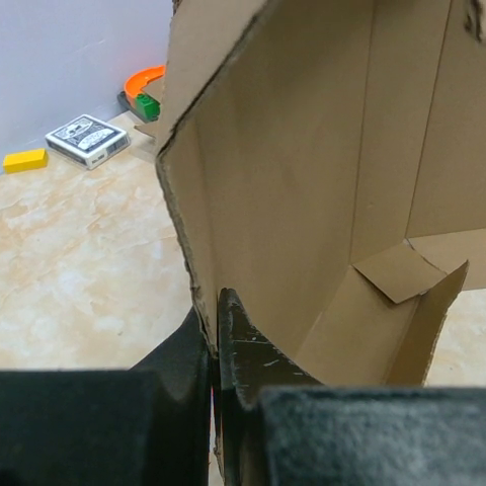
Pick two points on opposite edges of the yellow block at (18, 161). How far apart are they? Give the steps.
Physical size ≈ 5.4 cm
Edge pixels: (3, 164), (46, 157)
Size in the image = sqrt((46 - 3)^2 + (164 - 157)^2) = 44 px
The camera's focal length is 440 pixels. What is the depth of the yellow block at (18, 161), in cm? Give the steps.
Distance = focal length * physical size / size in the image = 440 * 5.4 / 44 = 54.0 cm
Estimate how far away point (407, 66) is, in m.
0.267
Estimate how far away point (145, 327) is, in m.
0.360
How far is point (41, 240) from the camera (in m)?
0.446
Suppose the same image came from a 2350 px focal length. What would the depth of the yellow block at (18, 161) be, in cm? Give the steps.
Distance = focal length * physical size / size in the image = 2350 * 5.4 / 44 = 288.4 cm
